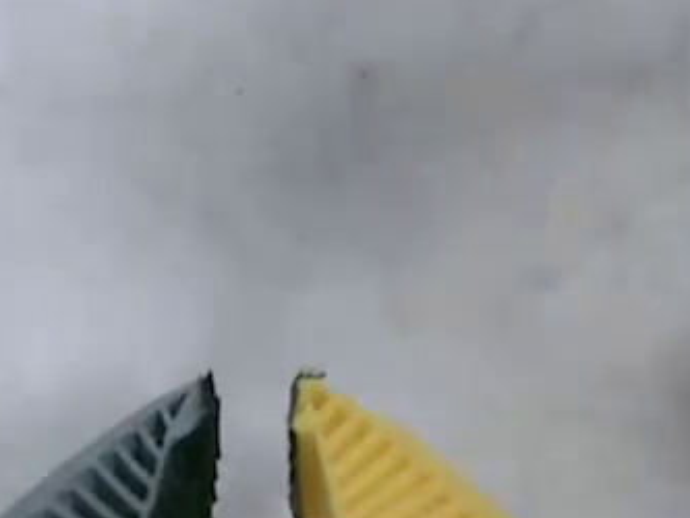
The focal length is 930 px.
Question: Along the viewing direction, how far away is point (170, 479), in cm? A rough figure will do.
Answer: 11 cm

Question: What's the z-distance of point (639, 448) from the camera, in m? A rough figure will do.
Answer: 0.17 m

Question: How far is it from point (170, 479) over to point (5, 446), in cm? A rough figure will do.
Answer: 9 cm

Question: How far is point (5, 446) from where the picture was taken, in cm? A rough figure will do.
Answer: 18 cm

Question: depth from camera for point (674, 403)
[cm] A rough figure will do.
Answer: 17 cm

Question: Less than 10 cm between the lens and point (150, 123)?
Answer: no

